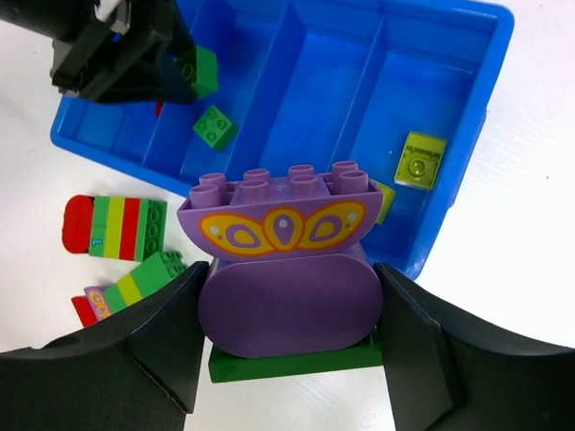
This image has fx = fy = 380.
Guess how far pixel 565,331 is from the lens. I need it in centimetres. 28.6 cm.
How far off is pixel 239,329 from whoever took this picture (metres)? 0.127 m.
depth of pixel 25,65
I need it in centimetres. 48.1 cm.
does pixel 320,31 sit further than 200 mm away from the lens Yes.
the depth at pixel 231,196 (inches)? 5.3 in.
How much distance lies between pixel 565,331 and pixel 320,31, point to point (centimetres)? 33.4 cm.
